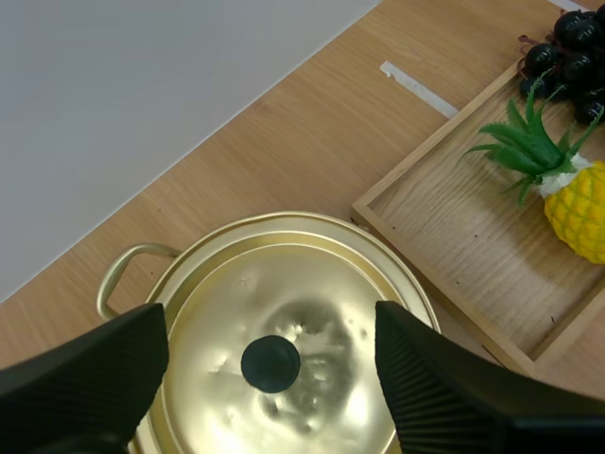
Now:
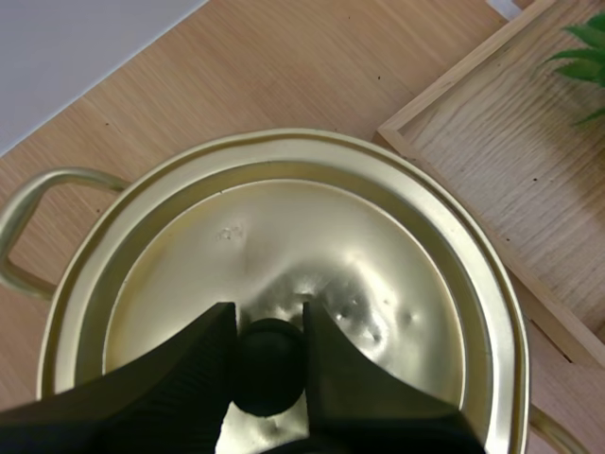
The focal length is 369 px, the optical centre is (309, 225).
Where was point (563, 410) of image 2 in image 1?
hidden
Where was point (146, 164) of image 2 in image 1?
[187, 237]
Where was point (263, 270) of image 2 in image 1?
[267, 305]
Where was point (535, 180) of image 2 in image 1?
[476, 236]
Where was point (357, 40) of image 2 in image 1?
[339, 140]
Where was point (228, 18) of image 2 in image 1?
[245, 130]
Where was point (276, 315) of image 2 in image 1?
[276, 333]
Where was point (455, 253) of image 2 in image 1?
[394, 289]
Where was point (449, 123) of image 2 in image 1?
[408, 197]
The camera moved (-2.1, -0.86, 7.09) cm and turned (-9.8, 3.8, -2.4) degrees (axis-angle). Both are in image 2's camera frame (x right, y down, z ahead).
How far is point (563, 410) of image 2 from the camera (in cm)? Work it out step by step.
Match in image 1: hidden, so can't triangulate
Depth ≈ 18.9 cm
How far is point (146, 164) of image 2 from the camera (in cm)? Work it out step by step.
Match in image 1: (187, 237)
Lens distortion: small
Corrected for the turn = (187, 237) rotated by (9.8, -3.8, 2.4) degrees = (159, 167)
Shift in x = 159 - 146 = 13 px
Pixels from centre = 159 - 309 = -150 px
Depth = (focal length · move right - pixels from centre · move ahead) / shift = (369 · (-2.1) - (-150) · 7.09) / 13 = (-774.9 - (-1063.5)) / 13 = 288.6 / 13 = 22.2 cm
